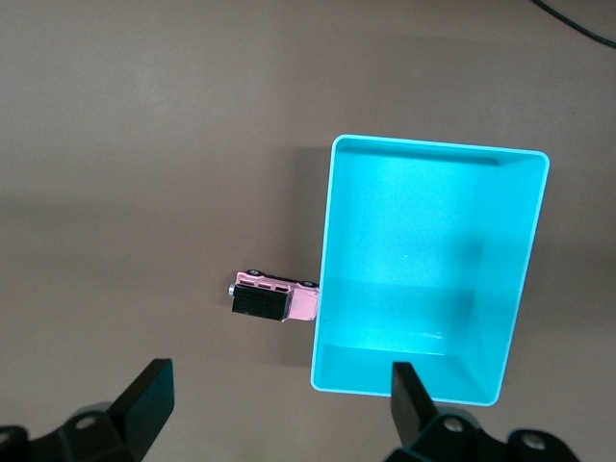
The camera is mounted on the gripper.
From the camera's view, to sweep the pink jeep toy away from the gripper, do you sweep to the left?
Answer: yes
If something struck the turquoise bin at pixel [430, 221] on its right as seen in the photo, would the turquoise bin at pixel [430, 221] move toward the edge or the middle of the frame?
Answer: the middle
